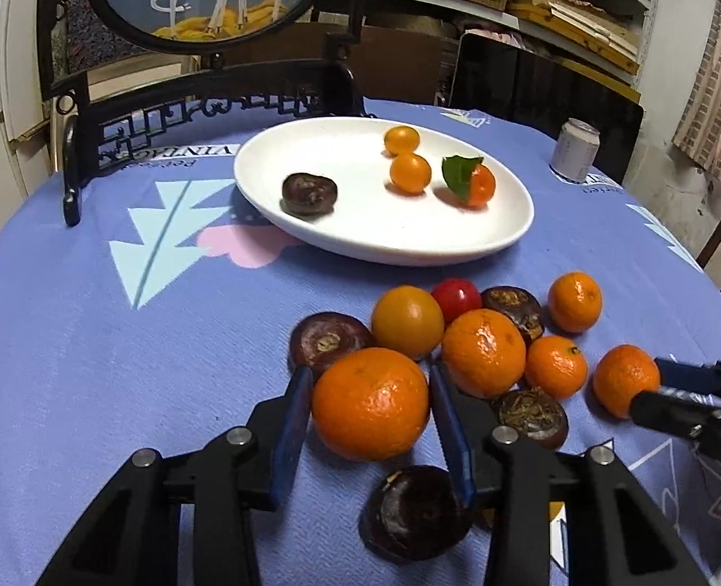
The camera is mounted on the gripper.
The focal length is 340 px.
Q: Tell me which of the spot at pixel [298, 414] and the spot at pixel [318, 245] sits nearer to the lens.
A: spot at pixel [298, 414]
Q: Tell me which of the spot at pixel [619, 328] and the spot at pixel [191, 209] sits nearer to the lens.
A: spot at pixel [619, 328]
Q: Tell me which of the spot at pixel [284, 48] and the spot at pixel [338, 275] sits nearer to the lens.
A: spot at pixel [338, 275]
